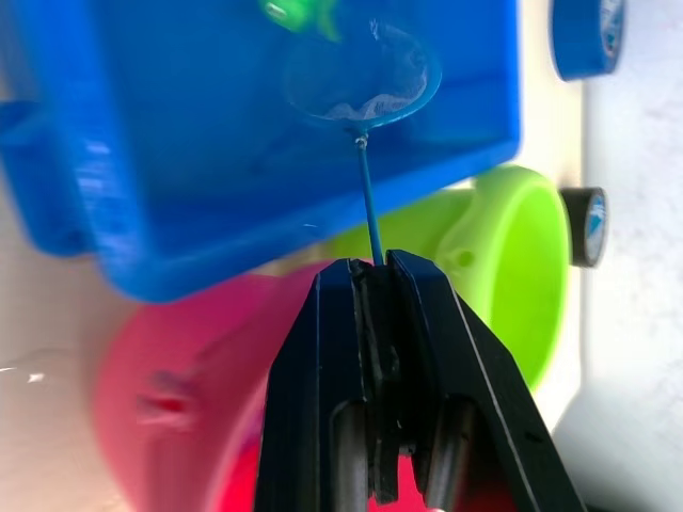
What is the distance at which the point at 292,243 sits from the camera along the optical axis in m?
0.122

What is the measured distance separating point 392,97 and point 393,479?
5.33 inches

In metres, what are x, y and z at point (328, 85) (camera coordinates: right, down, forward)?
(-0.006, -0.073, 0.183)

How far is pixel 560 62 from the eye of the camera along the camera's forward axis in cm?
44.6

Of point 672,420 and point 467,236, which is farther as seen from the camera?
point 672,420

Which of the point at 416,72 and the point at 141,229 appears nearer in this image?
the point at 141,229

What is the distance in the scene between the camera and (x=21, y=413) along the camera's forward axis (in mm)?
140

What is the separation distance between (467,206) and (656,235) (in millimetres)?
549

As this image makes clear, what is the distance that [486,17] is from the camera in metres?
0.198

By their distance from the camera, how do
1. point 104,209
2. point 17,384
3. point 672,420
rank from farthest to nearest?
point 672,420, point 17,384, point 104,209

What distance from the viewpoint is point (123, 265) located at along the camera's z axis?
0.093 metres

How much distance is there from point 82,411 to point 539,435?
158 mm

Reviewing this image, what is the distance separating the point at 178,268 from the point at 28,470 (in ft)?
0.360

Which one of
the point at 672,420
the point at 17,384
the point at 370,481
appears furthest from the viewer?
the point at 672,420

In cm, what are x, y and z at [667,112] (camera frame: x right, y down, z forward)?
(41.5, -17.8, 52.4)

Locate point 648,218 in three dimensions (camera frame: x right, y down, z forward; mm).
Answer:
(431, -48, 578)

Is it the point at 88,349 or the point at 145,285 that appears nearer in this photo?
the point at 145,285

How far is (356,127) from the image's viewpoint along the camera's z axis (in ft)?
0.475

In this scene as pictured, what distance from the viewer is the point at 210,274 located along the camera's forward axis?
4.15 inches

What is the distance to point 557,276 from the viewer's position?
23.3 centimetres

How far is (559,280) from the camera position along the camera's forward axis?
234 millimetres

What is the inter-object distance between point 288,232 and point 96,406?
0.104 metres

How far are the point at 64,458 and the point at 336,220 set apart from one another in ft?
0.431
